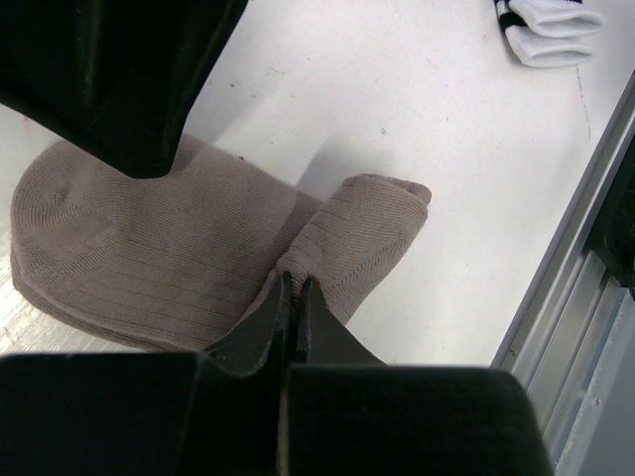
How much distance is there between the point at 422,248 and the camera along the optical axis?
0.206 metres

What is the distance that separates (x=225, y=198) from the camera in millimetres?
155

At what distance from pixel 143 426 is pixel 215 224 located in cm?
12.7

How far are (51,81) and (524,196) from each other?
0.245m

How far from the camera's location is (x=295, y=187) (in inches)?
6.88

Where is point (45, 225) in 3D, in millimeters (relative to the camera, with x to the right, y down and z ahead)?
(-90, -5, 128)

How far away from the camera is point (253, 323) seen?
98 millimetres

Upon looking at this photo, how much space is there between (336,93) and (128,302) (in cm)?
13.1

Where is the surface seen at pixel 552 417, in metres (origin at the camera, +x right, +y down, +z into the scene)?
(0.148, 0.111, 0.241)

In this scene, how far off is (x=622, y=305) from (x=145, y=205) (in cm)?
31.8

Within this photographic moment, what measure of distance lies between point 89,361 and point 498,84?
0.857 ft

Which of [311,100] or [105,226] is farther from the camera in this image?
[311,100]

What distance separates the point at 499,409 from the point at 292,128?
16.2 cm

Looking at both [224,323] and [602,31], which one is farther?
[602,31]

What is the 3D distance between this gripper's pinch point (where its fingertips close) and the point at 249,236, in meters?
0.030

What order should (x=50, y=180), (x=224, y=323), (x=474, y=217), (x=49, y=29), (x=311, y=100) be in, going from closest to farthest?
(x=49, y=29) → (x=50, y=180) → (x=224, y=323) → (x=311, y=100) → (x=474, y=217)

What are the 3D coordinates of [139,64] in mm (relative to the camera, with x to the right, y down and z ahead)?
(-41, -41, 89)

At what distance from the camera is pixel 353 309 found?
15.3cm

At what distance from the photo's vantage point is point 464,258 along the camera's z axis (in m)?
0.218

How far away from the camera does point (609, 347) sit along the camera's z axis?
265mm

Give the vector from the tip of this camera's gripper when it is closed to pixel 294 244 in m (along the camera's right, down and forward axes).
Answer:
(-0.003, -0.016, 0.000)

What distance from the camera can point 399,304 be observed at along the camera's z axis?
19.9 centimetres

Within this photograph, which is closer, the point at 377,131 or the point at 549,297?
the point at 377,131

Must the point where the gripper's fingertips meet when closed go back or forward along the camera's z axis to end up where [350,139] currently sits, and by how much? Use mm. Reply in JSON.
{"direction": "forward", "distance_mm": 41}

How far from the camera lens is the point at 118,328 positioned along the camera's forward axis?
13.6cm

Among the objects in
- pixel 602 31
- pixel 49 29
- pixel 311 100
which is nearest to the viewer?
pixel 49 29

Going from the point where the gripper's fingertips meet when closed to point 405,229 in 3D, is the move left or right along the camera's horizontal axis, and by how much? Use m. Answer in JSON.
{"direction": "right", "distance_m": 0.038}
